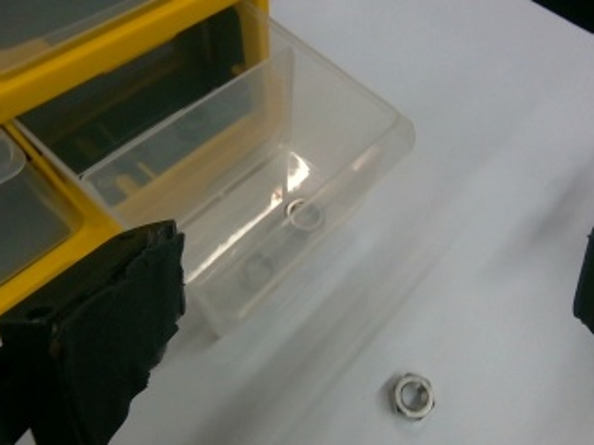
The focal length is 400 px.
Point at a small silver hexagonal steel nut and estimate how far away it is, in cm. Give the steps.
Position in the image: (411, 394)
Opposite edges: (397, 381), (429, 412)
Size in the image = sqrt((429 - 397)^2 + (412 - 381)^2) = 45 px
Physical size ≈ 2.2 cm
Distance from the camera = focal length * physical size / size in the image = 400 * 2.2 / 45 = 19.6 cm
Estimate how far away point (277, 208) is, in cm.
26.5
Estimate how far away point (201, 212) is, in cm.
25.7
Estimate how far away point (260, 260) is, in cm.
14.4
